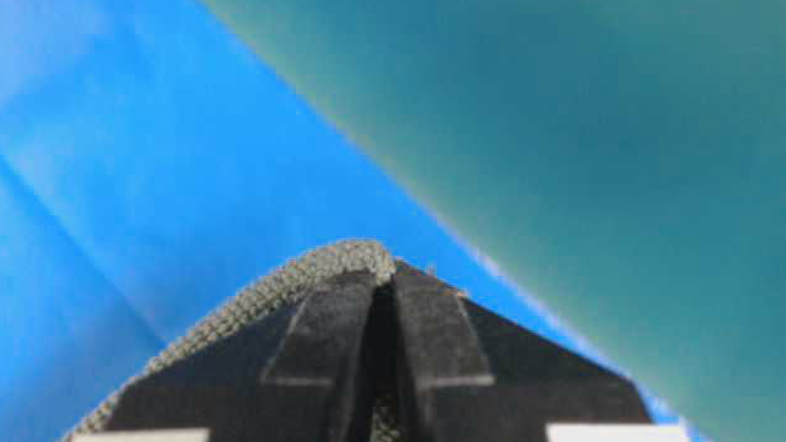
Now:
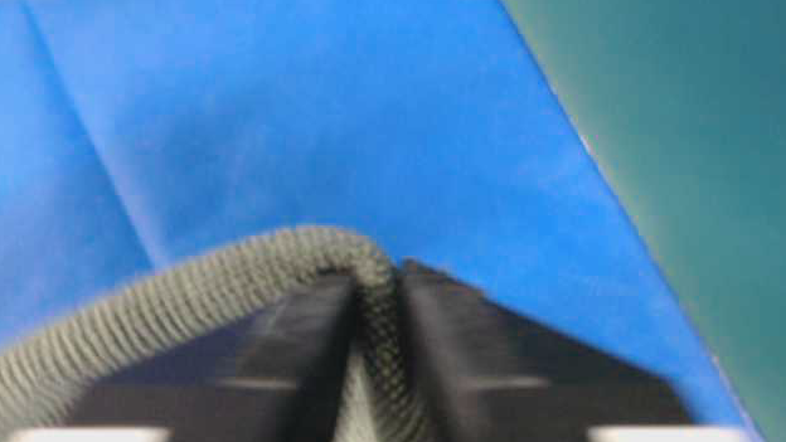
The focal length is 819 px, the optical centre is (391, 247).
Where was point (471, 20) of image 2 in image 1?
[234, 65]
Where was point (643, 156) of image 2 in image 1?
[354, 107]
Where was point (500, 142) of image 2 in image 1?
[266, 124]
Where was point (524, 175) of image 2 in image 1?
[284, 137]
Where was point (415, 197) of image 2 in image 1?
[219, 167]
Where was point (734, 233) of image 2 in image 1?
[418, 132]
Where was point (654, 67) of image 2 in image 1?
[348, 57]
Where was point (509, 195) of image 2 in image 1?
[277, 150]
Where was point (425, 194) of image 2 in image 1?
[225, 164]
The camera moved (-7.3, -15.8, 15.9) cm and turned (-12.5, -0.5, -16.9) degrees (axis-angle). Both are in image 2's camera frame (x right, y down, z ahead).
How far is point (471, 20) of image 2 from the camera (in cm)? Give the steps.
Same point in image 1: (234, 65)
Lens distortion: small
Without the rotation = (234, 65) rotated by (12.5, 0.5, 16.9) degrees = (321, -174)
Disparity in y = -174 - 20 = -194 px
Pixels from centre = -174 - 247 = -421 px
Depth = (focal length * move down - pixels from centre * move ahead) / disparity = (819 * (-15.8) - (-421) * 15.9) / (-194) = (-12940.2 - (-6693.9)) / (-194) = -6246.3 / (-194) = 32.2 cm
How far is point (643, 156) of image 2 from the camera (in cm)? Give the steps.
Same point in image 1: (354, 107)
Lens distortion: small
Without the rotation = (354, 107) rotated by (12.5, 0.5, 16.9) degrees = (431, -89)
Disparity in y = -89 - 156 = -245 px
Pixels from centre = -89 - 247 = -336 px
Depth = (focal length * move down - pixels from centre * move ahead) / disparity = (819 * (-15.8) - (-336) * 15.9) / (-245) = (-12940.2 - (-5342.4)) / (-245) = -7597.8 / (-245) = 31.0 cm
